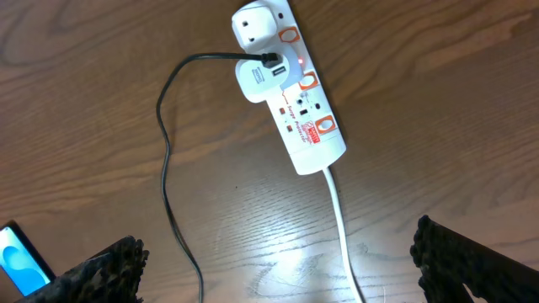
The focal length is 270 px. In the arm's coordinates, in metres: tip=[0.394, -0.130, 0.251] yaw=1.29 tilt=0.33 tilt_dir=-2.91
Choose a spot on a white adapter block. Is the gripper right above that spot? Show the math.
White adapter block: at (281, 83)
Going straight down, the gripper lands at: (301, 152)
Offset right in the image ≈ -0.020 m
Offset up in the image ≈ 0.076 m
Image right, in the arm's axes = (cos(yaw), sin(yaw)) = (cos(1.29), sin(1.29)) = (0.277, 0.961)
Image up, in the arm's axes = (-sin(yaw), cos(yaw)) = (-0.961, 0.277)
Move = offset right × image right + offset up × image up = -0.020 × (0.277, 0.961) + 0.076 × (-0.961, 0.277) = (-0.079, 0.002) m
Goal = tip + move = (0.394, -0.130) + (-0.079, 0.002) = (0.315, -0.128) m
Length of the move = √((-0.079)² + 0.002²) = 0.079 m
Lined up (within 0.02 m)? 0.079 ≥ 0.02, so no
